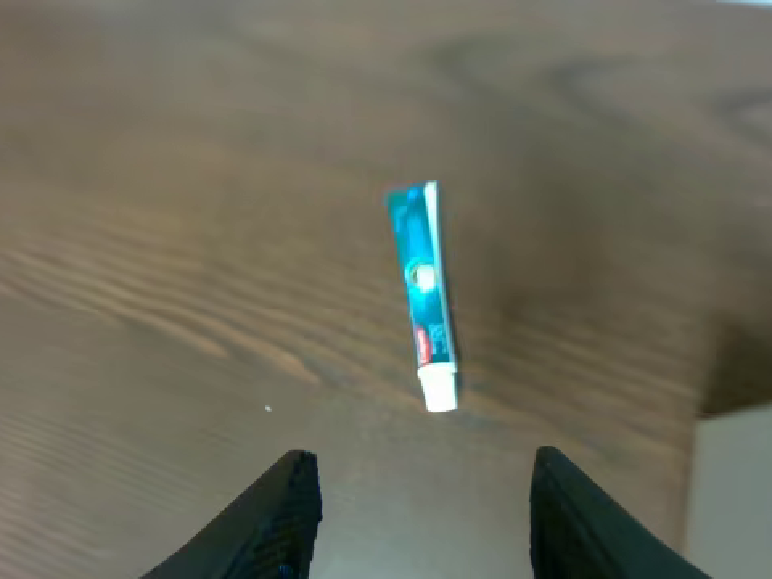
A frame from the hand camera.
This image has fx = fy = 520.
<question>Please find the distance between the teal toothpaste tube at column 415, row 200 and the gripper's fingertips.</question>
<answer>Approx. 261 mm.</answer>
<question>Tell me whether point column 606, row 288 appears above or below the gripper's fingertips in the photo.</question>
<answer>Above.</answer>
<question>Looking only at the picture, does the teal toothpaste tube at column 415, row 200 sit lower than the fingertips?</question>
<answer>No.</answer>
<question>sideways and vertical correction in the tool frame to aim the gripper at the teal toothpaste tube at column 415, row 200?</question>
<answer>3 mm to the right and 24 mm down.</answer>
